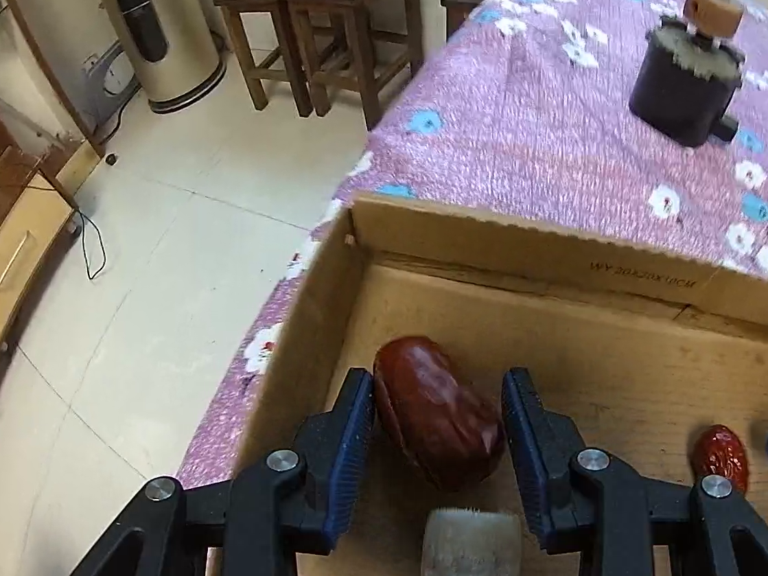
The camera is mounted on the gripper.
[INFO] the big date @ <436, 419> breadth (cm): 2.5
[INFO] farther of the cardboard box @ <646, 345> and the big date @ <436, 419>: cardboard box
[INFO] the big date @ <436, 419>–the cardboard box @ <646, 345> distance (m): 0.093
